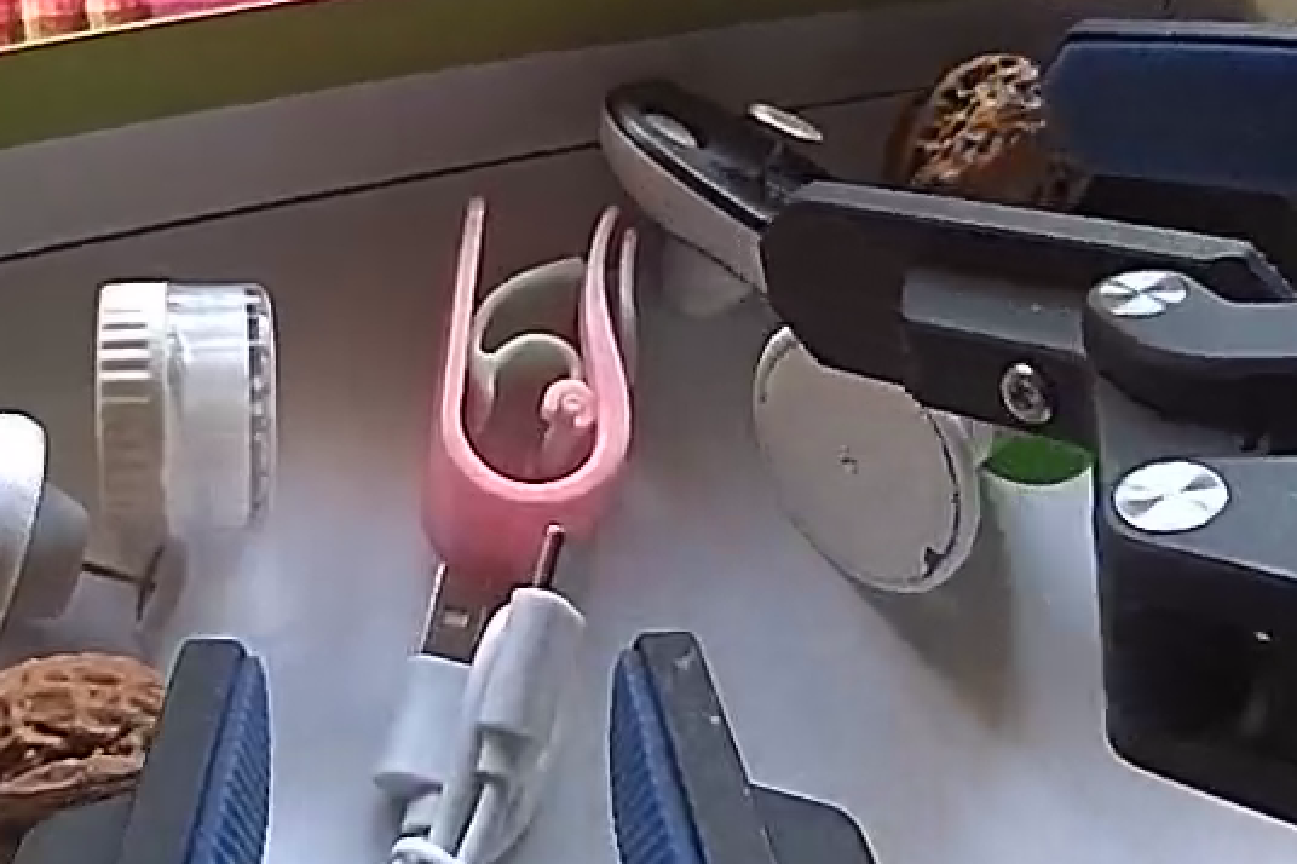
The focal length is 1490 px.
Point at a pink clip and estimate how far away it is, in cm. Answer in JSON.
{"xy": [531, 410], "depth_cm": 16.9}
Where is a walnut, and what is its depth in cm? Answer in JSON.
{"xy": [47, 736], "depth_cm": 12.6}
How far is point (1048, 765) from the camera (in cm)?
15.8
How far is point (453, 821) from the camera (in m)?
0.145
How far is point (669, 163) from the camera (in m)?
0.179
